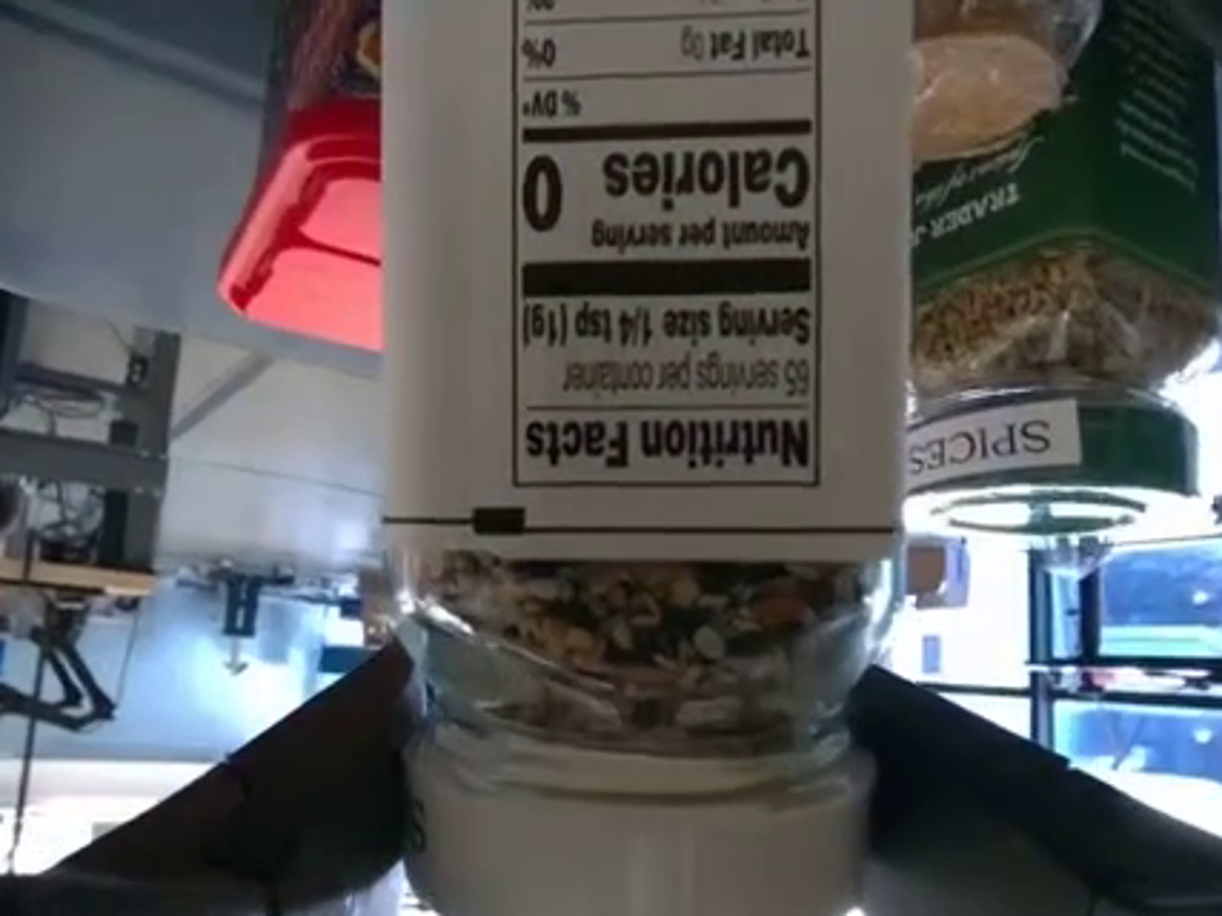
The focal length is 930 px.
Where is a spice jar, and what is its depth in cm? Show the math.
Pixel: (645, 376)
Edge pixels: (387, 485), (900, 485)
Apparent size = 900 - 387 = 513 px
Physical size ~ 4.2 cm
Distance from the camera = focal length * physical size / apparent size = 930 * 4.2 / 513 = 7.6 cm
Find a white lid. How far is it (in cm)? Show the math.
Pixel: (651, 877)
Edge pixels: (412, 842), (860, 864)
Apparent size = sqrt((860 - 412)**2 + (864 - 842)**2) = 449 px
Physical size ~ 3.9 cm
Distance from the camera = focal length * physical size / apparent size = 930 * 3.9 / 449 = 8.1 cm
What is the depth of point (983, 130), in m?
0.126
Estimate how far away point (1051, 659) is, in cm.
363.5
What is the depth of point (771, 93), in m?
0.074
